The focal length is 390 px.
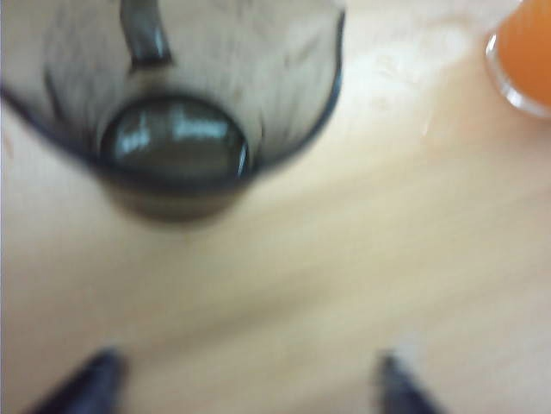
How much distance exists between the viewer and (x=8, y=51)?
0.362 feet

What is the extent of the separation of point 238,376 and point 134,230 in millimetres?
50

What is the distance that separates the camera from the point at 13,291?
98 millimetres

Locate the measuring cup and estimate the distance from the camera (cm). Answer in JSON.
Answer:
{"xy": [172, 103], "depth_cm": 12.1}

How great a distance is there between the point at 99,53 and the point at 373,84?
9.2 cm

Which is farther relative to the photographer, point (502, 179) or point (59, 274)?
point (502, 179)

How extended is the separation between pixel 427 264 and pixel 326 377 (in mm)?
51

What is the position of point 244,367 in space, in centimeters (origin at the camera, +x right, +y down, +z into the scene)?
(-1.1, 4.5, 11.0)

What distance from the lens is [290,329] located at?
116 mm

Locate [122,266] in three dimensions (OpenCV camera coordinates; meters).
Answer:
(-0.044, 0.016, 0.107)

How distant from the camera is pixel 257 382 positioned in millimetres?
110

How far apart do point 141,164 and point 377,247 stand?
0.258 feet

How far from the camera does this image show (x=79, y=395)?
0.274 ft

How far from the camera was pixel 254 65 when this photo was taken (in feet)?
0.432

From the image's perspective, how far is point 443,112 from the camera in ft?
0.492

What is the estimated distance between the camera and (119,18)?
122 mm

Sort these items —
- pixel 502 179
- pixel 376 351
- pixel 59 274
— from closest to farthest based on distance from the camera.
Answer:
1. pixel 59 274
2. pixel 376 351
3. pixel 502 179

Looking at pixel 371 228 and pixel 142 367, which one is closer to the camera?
pixel 142 367
